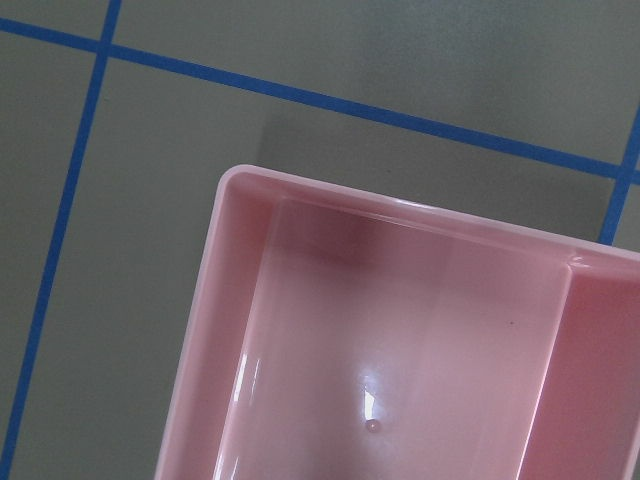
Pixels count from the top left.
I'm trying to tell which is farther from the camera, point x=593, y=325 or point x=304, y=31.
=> Point x=304, y=31, by depth.
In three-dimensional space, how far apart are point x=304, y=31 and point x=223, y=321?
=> Looks like 22 cm.
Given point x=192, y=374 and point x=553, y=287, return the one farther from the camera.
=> Point x=553, y=287 is further away.
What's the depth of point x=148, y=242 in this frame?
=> That's 37 cm.
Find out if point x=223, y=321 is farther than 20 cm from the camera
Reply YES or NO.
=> YES
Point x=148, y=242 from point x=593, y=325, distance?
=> 32 cm
